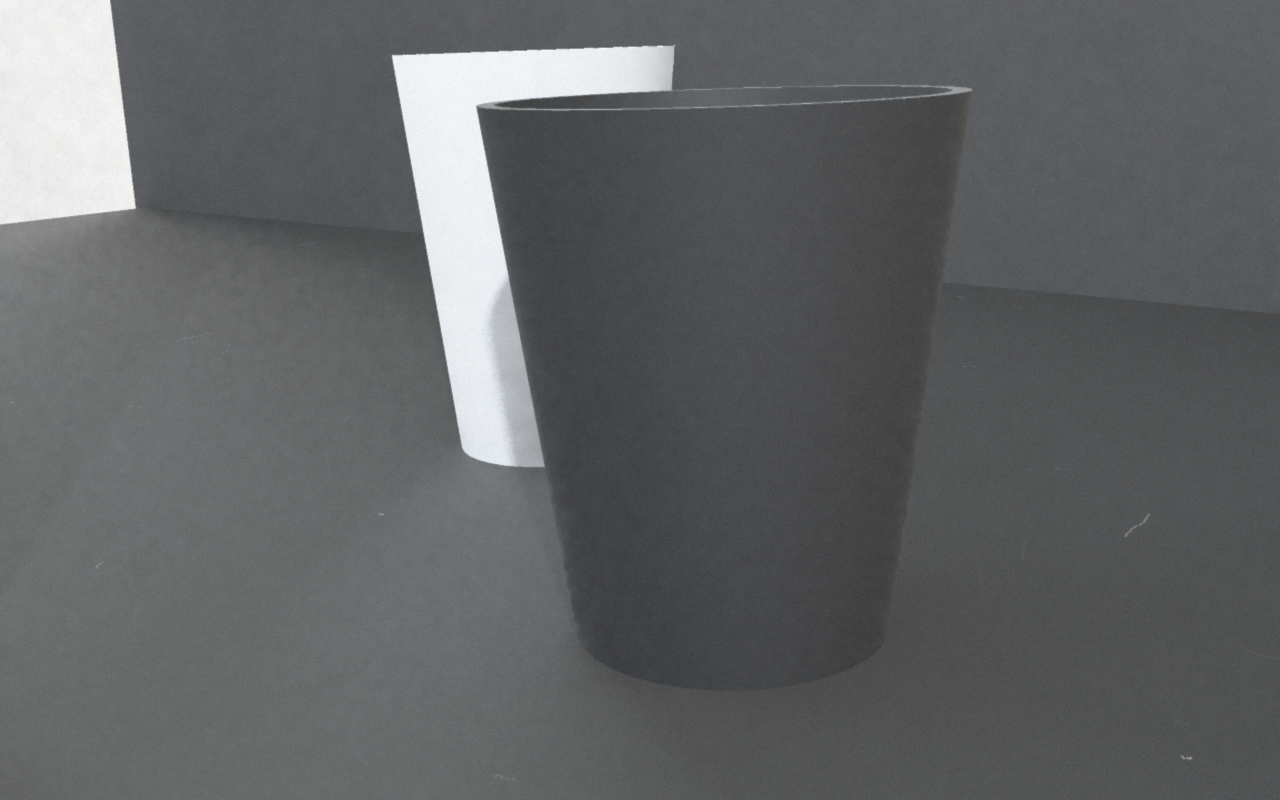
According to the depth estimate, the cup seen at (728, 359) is 0.206 meters from the camera.
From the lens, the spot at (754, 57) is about 0.634 meters away.
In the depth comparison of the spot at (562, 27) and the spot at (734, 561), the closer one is the spot at (734, 561).
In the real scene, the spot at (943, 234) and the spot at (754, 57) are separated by 0.434 meters, point to point.
